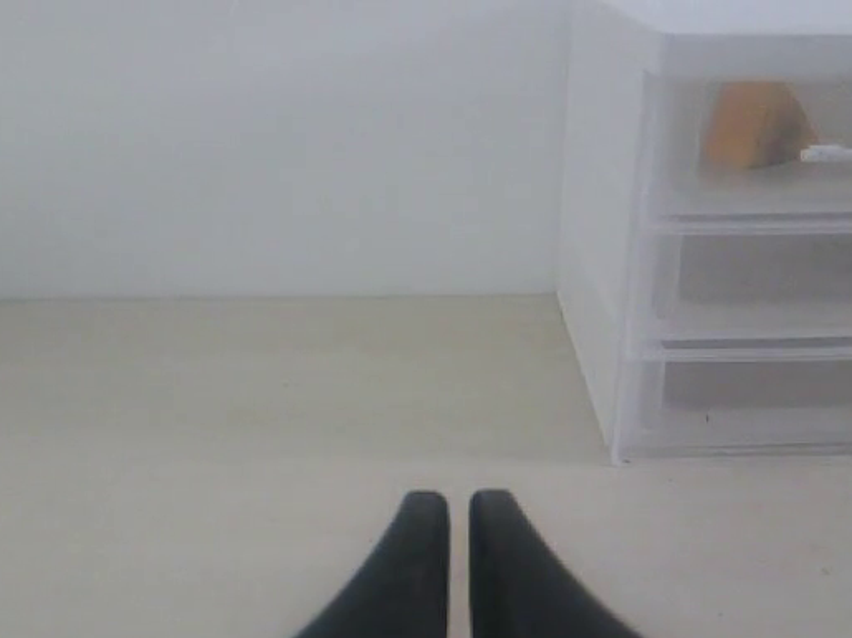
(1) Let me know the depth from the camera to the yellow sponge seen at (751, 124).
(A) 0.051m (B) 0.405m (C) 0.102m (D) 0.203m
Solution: B
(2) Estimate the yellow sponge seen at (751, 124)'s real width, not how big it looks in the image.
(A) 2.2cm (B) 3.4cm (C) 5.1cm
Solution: C
